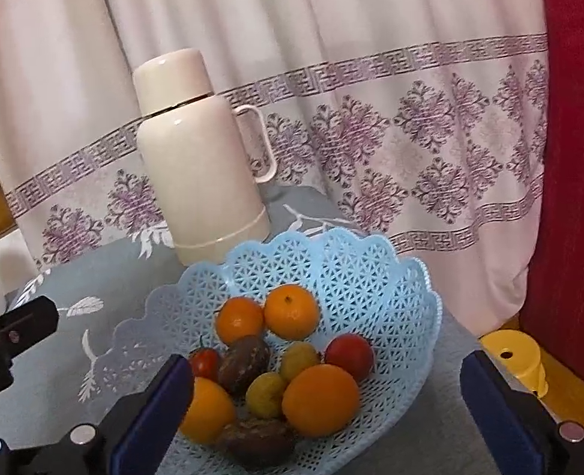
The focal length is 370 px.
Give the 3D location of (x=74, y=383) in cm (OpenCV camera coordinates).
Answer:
(-20.6, 13.1, 28.1)

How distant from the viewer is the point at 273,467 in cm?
15.8

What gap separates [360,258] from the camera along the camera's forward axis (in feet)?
0.852

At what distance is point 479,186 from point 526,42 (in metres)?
0.412

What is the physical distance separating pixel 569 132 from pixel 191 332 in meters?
0.972

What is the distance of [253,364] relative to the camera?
212 mm

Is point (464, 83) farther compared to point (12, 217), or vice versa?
point (464, 83)

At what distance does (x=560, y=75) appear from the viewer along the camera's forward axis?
0.705 metres

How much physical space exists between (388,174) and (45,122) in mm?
695

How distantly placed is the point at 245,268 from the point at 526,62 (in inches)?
34.74

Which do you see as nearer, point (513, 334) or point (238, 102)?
point (238, 102)

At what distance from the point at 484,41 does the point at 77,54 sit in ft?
2.692

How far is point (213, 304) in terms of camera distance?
29.2 centimetres

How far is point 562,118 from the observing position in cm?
73.9

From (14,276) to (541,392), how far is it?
4.514 ft

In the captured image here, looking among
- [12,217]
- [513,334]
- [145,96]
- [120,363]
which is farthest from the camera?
[513,334]

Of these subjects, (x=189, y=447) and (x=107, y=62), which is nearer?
(x=189, y=447)

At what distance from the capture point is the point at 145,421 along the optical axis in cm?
7.9

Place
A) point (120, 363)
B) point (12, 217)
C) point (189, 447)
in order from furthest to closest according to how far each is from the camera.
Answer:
1. point (12, 217)
2. point (120, 363)
3. point (189, 447)

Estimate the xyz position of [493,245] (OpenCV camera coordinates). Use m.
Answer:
(0.515, 0.017, 0.849)

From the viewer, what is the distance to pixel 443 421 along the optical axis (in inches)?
6.38

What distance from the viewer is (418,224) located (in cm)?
79.5

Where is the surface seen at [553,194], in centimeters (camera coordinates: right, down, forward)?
(70.8, -12.8, 82.3)
